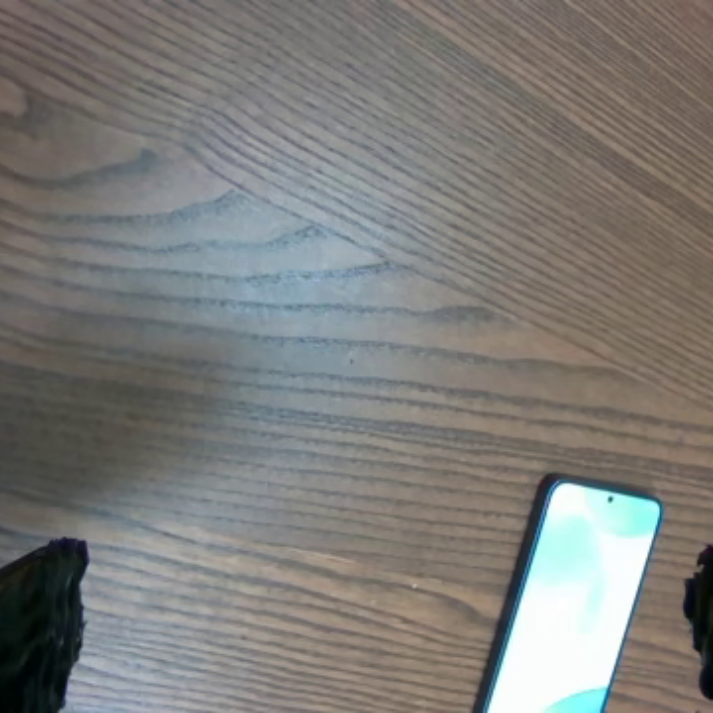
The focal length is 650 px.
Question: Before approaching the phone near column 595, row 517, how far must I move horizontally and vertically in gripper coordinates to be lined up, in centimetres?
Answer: Right by 10cm; down by 13cm

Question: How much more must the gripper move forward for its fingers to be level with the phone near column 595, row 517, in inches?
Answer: 7in

